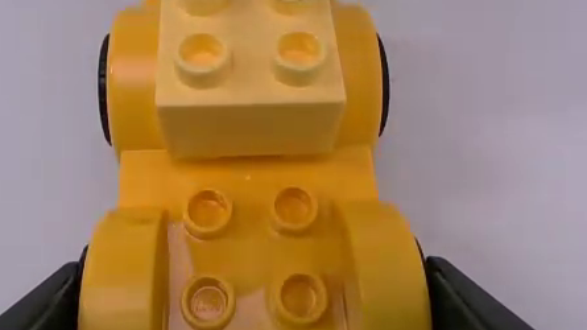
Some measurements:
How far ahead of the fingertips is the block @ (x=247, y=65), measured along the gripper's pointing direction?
12 mm forward.

